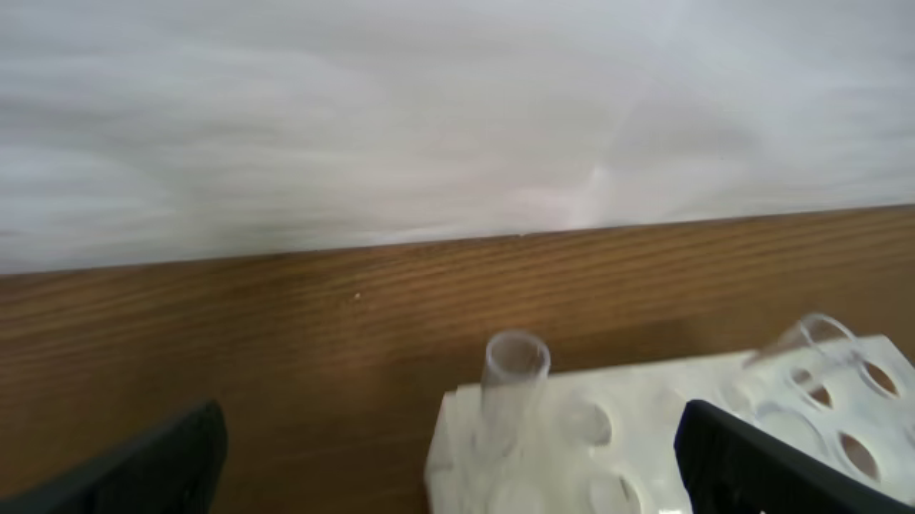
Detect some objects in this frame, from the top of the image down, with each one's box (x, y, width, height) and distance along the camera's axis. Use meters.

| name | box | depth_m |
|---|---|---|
| clear plastic test tube | [719, 313, 143, 104] | 0.166 |
| white test tube rack | [425, 336, 490, 178] | 0.147 |

